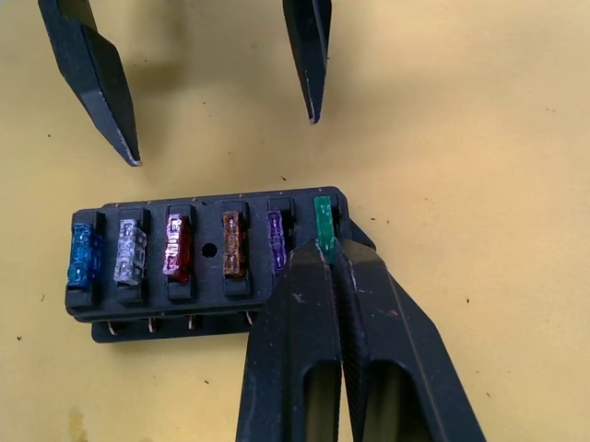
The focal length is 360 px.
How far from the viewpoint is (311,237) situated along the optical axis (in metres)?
0.116

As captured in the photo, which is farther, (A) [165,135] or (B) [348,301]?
(A) [165,135]

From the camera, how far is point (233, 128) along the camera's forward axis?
156 mm

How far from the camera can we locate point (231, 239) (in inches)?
4.44

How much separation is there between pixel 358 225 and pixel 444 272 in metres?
0.038

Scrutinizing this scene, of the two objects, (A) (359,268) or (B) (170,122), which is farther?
(B) (170,122)

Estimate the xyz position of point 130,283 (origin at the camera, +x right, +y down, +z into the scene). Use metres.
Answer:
(-0.050, 0.021, 0.109)

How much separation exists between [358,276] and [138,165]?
0.338ft

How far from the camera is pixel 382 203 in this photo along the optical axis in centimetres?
14.5

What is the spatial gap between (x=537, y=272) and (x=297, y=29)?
0.422 feet

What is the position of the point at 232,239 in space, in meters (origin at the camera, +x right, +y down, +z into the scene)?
(-0.019, 0.008, 0.113)

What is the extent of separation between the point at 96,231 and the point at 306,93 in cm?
8.8

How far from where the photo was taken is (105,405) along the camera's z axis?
124 mm

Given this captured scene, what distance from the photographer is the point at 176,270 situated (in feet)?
0.346

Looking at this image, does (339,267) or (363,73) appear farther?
(363,73)

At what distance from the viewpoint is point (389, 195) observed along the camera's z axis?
14.7cm

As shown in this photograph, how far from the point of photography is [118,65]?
5.67 inches

